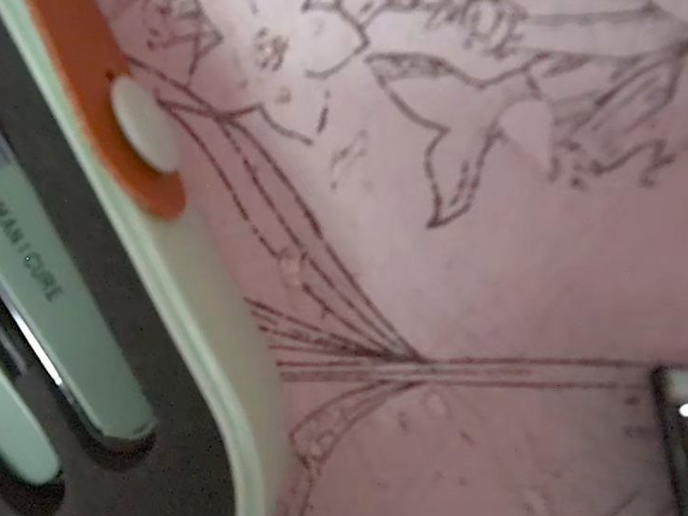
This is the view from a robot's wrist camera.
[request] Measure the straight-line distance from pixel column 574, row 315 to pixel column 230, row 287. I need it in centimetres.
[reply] 4.1 cm
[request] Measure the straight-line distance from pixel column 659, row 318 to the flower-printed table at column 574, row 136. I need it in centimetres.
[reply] 2.1 cm
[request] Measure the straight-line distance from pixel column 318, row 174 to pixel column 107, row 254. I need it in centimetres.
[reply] 2.8 cm
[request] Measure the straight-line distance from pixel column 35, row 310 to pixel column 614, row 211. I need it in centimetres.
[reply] 7.0 cm
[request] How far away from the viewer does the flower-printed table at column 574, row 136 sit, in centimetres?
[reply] 7.9 cm
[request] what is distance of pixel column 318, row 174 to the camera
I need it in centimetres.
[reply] 8.2 cm
